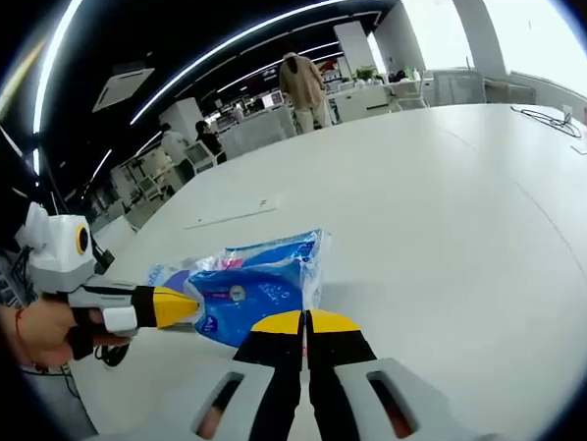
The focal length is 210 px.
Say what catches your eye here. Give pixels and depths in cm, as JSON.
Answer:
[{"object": "blue packet", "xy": [255, 282], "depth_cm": 16.6}, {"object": "strip", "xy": [233, 218], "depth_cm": 44.0}, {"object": "standing person", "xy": [304, 82], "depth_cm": 214.5}]

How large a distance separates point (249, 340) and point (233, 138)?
1.197 metres

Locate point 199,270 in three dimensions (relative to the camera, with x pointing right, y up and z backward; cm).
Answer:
(-9.3, -5.0, -18.7)

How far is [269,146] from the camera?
3.035 ft

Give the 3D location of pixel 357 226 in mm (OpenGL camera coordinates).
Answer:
(88, -8, -274)

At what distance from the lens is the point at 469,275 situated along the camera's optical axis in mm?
145

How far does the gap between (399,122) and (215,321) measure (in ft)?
2.467

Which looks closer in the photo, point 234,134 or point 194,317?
point 194,317

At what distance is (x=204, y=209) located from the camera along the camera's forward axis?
1.850 ft

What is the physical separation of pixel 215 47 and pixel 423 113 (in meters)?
4.022

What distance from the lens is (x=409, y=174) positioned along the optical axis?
0.325 metres

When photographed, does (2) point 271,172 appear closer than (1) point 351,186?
No

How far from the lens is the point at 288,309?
14.2cm

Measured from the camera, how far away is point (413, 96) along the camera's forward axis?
2.002 metres

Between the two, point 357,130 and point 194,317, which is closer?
point 194,317

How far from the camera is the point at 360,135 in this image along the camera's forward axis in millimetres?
597

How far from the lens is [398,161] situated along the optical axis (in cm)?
37.5

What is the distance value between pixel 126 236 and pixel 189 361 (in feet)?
7.141
